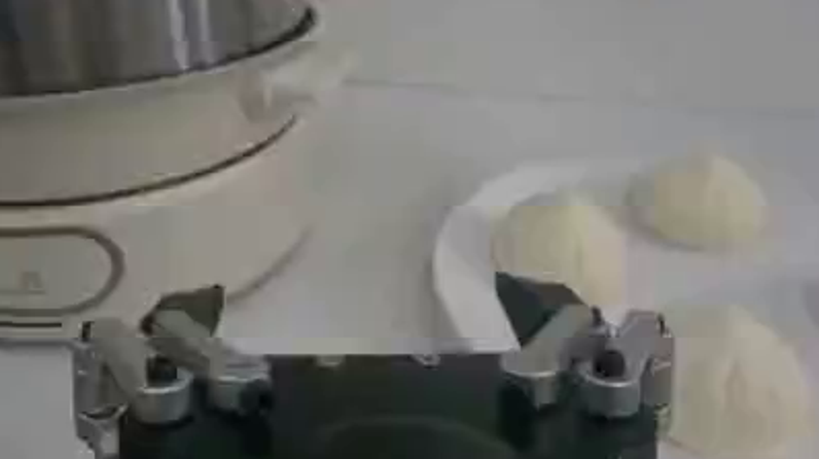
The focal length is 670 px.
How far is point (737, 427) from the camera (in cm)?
29.1
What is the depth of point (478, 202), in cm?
46.2
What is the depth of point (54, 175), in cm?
32.0
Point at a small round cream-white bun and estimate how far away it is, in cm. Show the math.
Pixel: (560, 239)
Endpoints: (505, 219), (624, 264)
Span in pixels = √((624 − 505)² + (264 − 219)²) = 127 px
Real span ≈ 7.5 cm
Depth = focal length × real span / span in pixels = 670 × 7.5 / 127 = 39.6 cm
